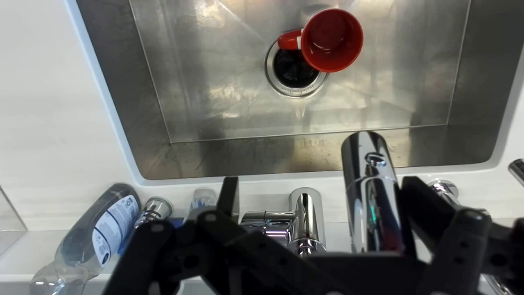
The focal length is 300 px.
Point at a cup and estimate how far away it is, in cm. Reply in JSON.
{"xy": [328, 40], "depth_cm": 51.2}
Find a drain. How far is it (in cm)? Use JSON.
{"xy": [295, 79], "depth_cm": 57.5}
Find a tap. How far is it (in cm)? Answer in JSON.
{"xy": [379, 228], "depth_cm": 13.0}
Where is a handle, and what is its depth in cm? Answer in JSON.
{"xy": [288, 41], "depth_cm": 44.9}
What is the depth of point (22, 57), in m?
0.415
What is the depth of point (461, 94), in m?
0.540
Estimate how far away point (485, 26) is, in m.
0.459
